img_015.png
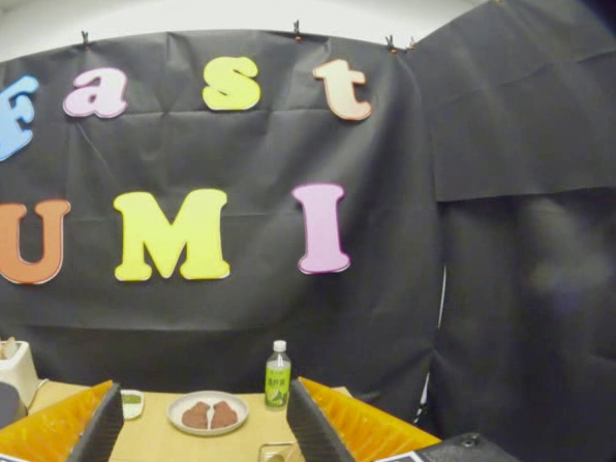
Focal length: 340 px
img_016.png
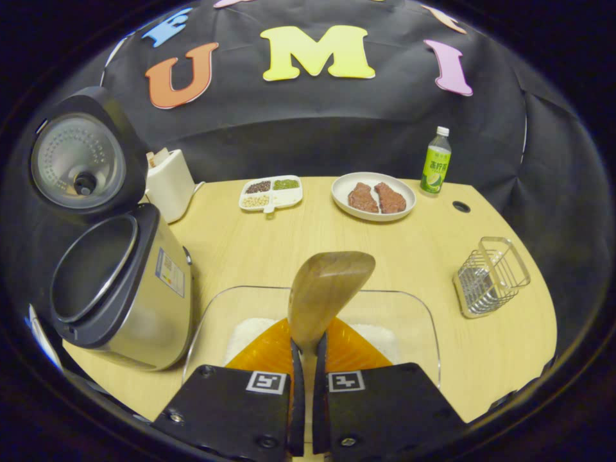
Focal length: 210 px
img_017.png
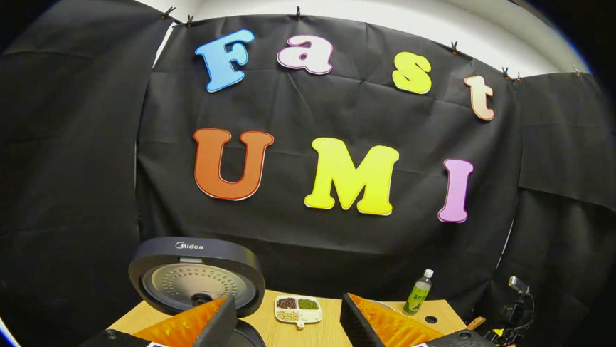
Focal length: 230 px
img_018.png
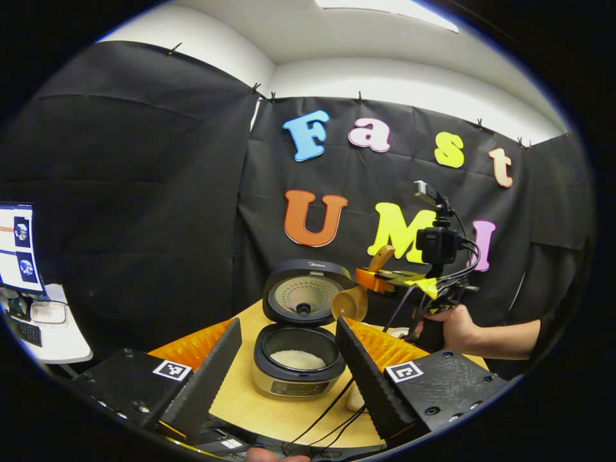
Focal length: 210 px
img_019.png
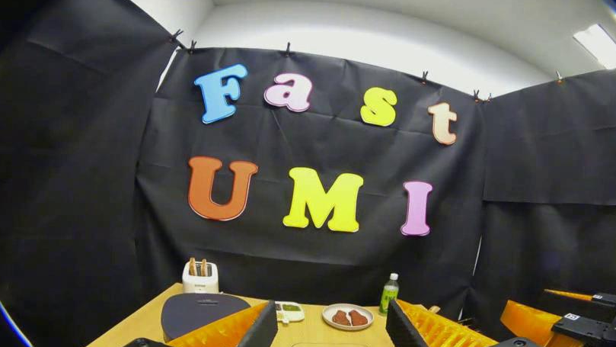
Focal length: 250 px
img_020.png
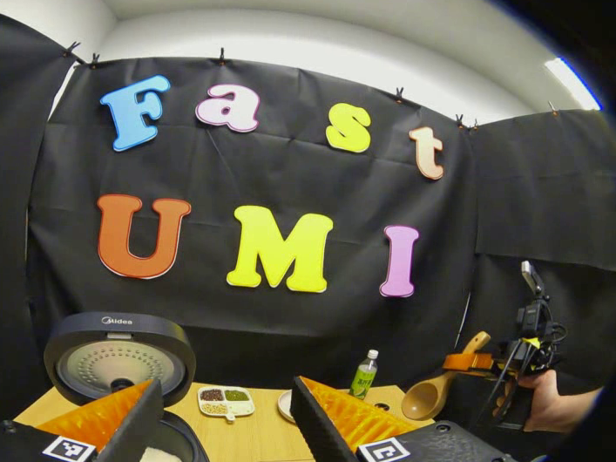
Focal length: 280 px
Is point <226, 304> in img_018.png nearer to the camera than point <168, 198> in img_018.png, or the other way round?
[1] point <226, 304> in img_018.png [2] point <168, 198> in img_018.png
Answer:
[2]
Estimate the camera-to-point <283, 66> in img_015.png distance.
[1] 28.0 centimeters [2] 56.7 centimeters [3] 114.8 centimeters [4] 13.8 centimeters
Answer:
[3]
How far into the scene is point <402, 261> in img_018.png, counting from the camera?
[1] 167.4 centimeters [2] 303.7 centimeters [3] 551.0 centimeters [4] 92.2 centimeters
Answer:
[4]
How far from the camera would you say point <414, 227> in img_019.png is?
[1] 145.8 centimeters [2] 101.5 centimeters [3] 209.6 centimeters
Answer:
[2]
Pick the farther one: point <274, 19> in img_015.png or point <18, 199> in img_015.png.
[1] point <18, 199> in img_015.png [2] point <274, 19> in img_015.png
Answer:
[2]
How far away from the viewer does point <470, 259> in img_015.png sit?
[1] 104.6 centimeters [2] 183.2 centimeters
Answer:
[1]
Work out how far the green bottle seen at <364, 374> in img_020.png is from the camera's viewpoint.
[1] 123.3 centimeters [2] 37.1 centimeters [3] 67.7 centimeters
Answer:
[3]
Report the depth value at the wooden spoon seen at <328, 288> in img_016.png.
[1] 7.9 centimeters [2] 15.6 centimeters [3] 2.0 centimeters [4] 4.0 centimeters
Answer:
[1]
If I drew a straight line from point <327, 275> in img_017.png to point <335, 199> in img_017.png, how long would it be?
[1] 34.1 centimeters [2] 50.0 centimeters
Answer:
[1]
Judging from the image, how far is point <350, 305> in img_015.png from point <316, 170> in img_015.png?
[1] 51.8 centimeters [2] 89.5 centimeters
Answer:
[1]
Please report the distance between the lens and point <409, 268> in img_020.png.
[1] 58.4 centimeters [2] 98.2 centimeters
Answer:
[2]
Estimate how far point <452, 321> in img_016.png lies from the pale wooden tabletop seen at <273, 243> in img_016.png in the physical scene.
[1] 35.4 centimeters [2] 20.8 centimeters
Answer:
[1]
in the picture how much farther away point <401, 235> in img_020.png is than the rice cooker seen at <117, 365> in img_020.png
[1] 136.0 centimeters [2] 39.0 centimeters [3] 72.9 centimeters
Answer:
[3]
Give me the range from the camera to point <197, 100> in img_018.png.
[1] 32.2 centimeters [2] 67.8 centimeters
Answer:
[2]
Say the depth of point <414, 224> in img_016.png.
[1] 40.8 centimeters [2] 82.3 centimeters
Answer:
[1]
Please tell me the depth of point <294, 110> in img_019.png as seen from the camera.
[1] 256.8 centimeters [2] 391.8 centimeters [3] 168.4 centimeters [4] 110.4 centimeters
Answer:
[4]
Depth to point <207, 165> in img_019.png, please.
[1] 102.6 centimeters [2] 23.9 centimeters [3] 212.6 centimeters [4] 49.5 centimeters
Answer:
[1]
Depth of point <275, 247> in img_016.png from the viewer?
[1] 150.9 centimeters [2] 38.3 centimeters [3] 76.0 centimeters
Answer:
[2]
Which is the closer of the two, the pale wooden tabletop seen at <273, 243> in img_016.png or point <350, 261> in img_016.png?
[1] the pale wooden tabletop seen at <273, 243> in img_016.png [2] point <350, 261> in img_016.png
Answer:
[2]
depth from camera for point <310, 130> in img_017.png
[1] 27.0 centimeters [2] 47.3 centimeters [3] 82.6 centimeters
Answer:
[3]
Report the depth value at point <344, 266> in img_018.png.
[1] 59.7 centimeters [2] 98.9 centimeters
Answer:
[2]
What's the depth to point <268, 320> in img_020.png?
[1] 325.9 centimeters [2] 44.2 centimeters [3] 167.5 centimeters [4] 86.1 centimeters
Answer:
[4]
